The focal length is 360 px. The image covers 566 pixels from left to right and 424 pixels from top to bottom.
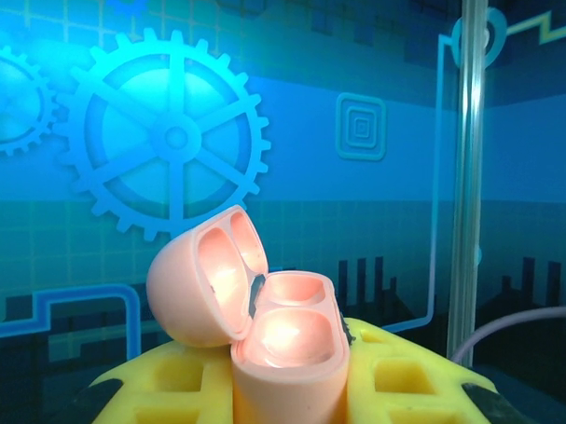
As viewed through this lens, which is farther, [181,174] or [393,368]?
[181,174]

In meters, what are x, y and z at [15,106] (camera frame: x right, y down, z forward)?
(-0.308, -0.121, 0.414)

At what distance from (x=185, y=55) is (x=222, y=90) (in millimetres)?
69

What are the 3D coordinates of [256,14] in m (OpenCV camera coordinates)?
(-0.040, -0.302, 0.548)

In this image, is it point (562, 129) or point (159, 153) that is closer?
point (159, 153)

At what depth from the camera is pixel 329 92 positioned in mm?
619

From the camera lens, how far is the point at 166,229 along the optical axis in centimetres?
50.3

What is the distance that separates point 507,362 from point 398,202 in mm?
393

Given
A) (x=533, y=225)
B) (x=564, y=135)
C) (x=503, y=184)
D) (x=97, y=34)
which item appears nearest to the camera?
(x=97, y=34)

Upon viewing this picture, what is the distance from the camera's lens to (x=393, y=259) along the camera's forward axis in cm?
71.1

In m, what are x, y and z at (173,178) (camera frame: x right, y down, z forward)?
(-0.152, -0.047, 0.505)

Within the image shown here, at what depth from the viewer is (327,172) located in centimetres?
62.6

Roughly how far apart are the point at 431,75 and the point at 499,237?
358 millimetres

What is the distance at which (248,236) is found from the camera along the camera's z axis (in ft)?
0.330

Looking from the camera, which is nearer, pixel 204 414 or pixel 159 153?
pixel 204 414

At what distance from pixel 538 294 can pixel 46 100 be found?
0.845 metres

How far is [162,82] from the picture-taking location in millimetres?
490

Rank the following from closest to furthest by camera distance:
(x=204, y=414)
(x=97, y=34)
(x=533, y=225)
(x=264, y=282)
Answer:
1. (x=204, y=414)
2. (x=264, y=282)
3. (x=97, y=34)
4. (x=533, y=225)

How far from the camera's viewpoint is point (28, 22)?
1.363 feet

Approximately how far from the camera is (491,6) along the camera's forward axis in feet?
2.403

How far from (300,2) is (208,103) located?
23.7 cm

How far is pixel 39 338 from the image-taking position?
1.432ft

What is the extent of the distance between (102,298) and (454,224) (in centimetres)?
69.1
